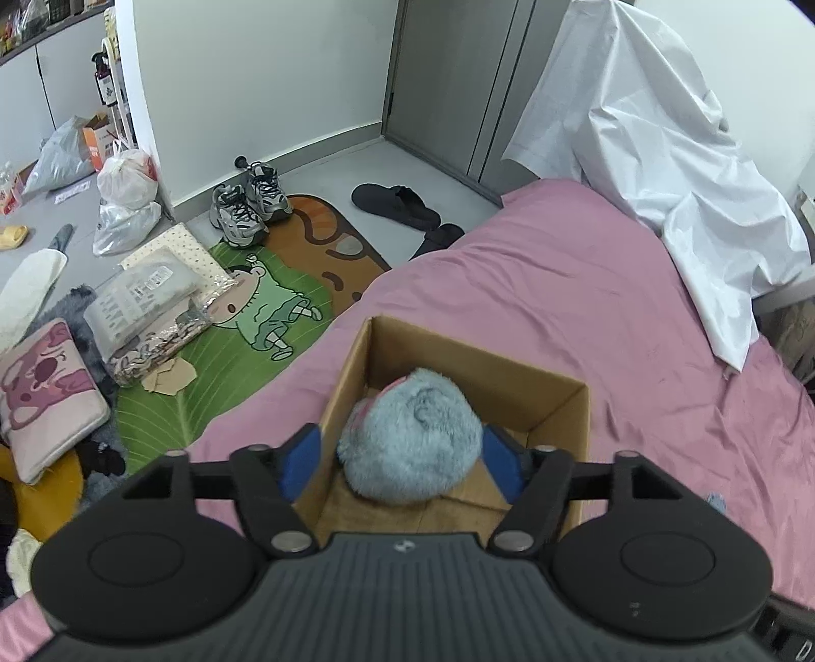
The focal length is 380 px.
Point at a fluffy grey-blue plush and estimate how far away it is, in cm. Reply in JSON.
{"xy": [417, 440], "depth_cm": 21.2}
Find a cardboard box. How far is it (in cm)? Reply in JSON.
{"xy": [541, 408], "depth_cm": 26.0}
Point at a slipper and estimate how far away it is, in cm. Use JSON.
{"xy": [397, 203], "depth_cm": 109.1}
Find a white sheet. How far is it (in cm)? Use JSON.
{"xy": [621, 113], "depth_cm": 46.8}
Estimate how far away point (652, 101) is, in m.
0.51
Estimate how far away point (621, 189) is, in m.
0.50
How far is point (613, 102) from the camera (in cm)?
47.2
